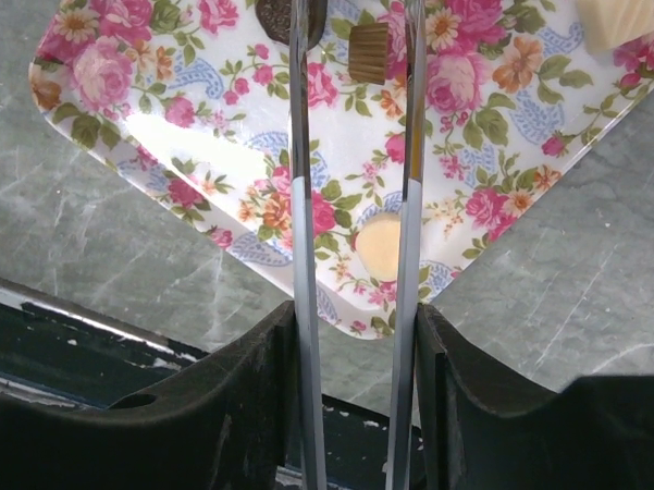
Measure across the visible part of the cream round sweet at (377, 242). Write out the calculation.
Actual span ≈ 3.3 cm
Opposite edges: (375, 276), (379, 213)
Span in pixels = √((379 − 375)² + (276 − 213)²) = 63 px
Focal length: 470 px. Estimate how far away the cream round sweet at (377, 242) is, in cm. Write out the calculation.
Distance = focal length × actual span / span in pixels = 470 × 3.3 / 63 = 24.6 cm
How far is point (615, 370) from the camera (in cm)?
30.5
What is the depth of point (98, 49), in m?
0.21
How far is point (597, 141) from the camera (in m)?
0.22
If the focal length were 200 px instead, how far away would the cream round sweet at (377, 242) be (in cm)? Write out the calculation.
Distance = focal length × actual span / span in pixels = 200 × 3.3 / 63 = 10.5 cm
